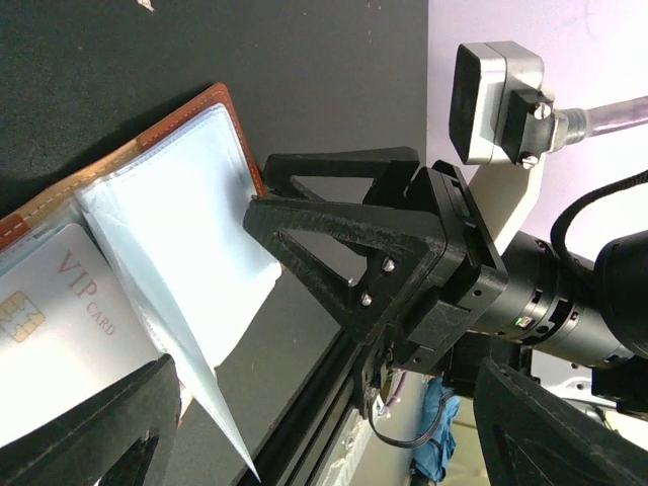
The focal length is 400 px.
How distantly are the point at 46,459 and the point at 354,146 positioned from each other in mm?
304

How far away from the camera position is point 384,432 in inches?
20.09

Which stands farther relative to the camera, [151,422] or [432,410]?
[432,410]

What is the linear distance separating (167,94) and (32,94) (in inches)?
1.92

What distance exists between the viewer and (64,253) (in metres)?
0.114

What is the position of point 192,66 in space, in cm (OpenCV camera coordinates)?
(-5.3, -7.3, 15.9)

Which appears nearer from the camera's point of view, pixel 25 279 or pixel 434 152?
pixel 25 279

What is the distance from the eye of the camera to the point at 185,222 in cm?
15.4

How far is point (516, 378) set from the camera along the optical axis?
0.080m

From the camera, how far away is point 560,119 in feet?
0.433

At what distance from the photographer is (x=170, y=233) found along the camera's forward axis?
147 millimetres

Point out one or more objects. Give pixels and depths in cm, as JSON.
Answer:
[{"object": "white credit card", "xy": [61, 314], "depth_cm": 11.3}]

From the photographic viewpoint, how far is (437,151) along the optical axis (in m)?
0.652

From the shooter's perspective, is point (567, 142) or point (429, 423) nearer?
point (567, 142)

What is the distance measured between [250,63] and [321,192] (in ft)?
0.345

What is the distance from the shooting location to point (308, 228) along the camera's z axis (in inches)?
6.54

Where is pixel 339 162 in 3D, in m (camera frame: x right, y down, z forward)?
(0.007, -0.042, 0.199)

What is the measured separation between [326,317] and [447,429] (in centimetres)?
59.9
